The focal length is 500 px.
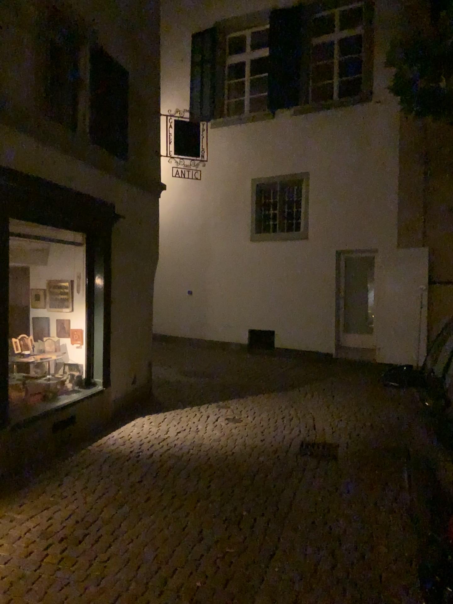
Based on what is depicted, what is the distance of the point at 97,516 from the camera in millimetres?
3373

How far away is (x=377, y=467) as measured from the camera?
4.42m

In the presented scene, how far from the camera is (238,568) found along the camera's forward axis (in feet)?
9.36

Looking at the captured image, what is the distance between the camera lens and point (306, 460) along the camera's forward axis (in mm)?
4602

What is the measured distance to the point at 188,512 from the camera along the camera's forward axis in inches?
138

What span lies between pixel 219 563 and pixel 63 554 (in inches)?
35.5

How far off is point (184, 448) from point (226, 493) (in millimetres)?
896

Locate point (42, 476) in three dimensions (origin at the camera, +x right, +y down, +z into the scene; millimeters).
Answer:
(-1439, 1425, 3953)

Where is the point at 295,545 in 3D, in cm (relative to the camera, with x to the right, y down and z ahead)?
(43, 156, 314)

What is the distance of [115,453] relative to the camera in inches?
177

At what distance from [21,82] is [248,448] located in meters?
3.73

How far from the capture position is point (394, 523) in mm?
3404

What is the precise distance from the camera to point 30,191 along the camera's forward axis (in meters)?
4.23

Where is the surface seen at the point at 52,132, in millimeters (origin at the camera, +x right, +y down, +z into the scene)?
(-1545, -1452, 4473)

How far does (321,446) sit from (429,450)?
2.91 m

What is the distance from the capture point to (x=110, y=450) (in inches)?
179
